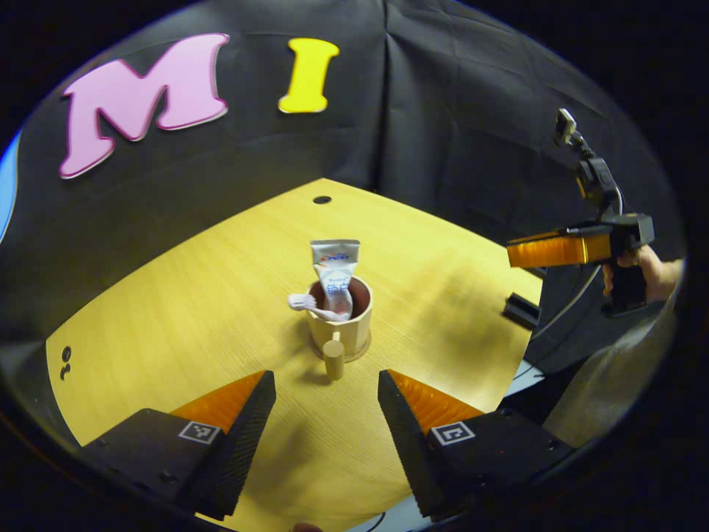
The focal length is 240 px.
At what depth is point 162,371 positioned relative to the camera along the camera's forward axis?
23.5 centimetres

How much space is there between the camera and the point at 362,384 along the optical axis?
262mm

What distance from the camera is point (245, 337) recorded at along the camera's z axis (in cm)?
30.7

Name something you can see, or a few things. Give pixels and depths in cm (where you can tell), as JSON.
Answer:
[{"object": "toothbrush", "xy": [309, 305]}, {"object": "counter", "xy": [167, 326], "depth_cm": 30.1}, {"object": "cup", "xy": [345, 326], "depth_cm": 22.2}]

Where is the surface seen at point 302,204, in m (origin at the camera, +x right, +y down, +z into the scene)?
(-0.139, -0.193, 0.614)

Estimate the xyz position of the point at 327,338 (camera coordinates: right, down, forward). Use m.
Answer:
(-0.028, 0.089, 0.243)

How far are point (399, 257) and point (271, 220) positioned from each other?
0.327 metres

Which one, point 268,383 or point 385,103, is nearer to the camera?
point 268,383

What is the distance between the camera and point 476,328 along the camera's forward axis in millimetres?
330

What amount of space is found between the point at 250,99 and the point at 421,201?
79.0 centimetres

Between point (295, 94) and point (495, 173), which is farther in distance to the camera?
point (495, 173)

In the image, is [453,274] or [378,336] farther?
[453,274]

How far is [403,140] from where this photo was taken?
0.766m

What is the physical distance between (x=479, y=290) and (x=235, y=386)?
1.361ft

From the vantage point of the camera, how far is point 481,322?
13.30 inches

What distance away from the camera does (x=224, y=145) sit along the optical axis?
39.7cm

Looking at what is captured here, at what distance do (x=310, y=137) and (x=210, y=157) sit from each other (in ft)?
0.953

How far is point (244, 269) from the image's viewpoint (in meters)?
0.416
